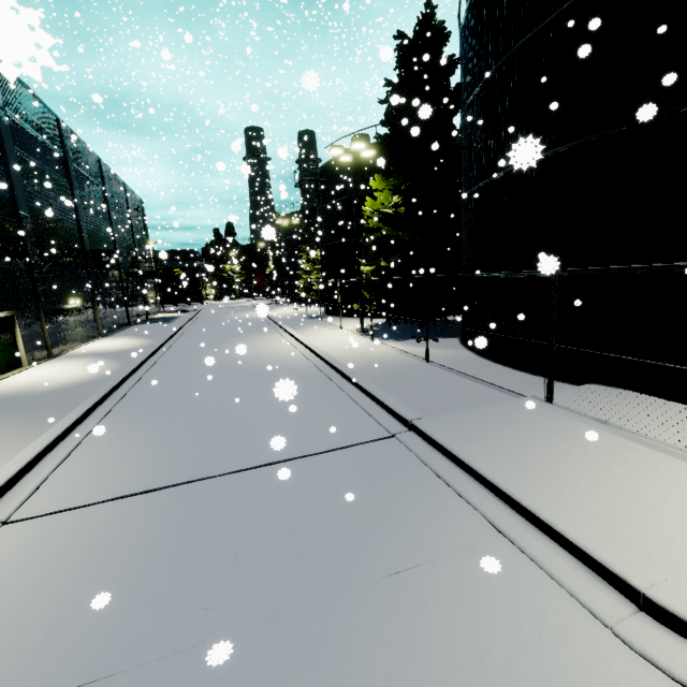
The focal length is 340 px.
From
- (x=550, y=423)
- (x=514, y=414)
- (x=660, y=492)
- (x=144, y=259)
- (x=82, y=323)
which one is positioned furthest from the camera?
(x=144, y=259)

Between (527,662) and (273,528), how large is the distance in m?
3.11

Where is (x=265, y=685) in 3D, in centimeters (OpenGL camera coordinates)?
(-65, -287, -288)

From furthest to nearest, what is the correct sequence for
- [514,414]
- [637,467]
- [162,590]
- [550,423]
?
[514,414], [550,423], [637,467], [162,590]

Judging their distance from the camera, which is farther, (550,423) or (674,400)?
(674,400)

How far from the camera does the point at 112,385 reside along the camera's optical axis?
11.5m

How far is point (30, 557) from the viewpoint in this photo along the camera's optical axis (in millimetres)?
4504

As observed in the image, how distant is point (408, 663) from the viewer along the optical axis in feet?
9.73

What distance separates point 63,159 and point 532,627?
3301 centimetres

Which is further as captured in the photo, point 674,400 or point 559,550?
point 674,400

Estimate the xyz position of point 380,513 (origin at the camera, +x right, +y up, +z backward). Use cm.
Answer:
(52, -241, -487)

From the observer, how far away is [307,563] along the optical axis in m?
4.11

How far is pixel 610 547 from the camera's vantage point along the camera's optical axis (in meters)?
3.65

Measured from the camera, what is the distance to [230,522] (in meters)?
4.91

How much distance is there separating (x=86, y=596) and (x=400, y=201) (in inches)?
783

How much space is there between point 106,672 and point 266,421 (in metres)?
5.46

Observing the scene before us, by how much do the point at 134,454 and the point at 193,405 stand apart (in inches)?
112

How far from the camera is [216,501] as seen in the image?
17.7 ft

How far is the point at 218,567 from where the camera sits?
4.12 metres

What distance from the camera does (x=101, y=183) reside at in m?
30.8

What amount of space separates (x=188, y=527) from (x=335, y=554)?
2189mm

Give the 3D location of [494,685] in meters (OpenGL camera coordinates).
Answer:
(1.22, -2.76, -2.77)

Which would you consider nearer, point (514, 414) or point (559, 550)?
point (559, 550)
